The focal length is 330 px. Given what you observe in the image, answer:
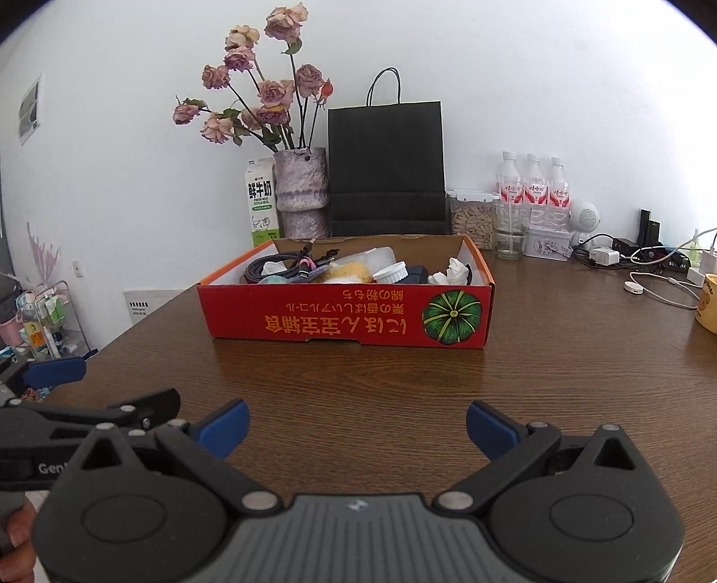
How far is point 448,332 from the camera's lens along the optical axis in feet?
1.08

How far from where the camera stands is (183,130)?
80.7cm

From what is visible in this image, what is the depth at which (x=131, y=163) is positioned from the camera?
0.89 meters

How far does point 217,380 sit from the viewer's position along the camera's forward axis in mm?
314

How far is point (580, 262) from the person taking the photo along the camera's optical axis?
59.5 centimetres

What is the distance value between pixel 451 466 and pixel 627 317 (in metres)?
0.39

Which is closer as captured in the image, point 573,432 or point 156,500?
point 156,500

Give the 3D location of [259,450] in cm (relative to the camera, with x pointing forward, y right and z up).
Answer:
(23.2, -7.6, -9.5)

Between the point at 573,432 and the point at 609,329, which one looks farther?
the point at 609,329

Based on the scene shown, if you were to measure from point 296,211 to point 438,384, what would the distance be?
1.936 ft

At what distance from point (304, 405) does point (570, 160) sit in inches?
32.26

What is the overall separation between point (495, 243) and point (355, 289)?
454 millimetres

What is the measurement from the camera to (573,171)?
0.64m

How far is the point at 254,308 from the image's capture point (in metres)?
0.36

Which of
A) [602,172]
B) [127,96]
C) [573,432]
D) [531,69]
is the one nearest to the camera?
[573,432]

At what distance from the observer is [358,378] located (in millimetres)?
308

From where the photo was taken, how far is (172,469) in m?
0.07

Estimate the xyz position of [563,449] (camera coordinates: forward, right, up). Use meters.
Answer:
(0.074, 0.055, -0.034)

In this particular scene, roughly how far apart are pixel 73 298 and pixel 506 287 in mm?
1941

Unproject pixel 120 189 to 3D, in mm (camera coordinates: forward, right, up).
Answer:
(947, -905, 509)

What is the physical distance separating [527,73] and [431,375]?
0.78 meters

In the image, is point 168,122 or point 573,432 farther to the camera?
point 168,122

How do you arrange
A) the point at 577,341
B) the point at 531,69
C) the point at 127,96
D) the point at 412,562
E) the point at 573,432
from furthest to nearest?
1. the point at 127,96
2. the point at 531,69
3. the point at 577,341
4. the point at 573,432
5. the point at 412,562
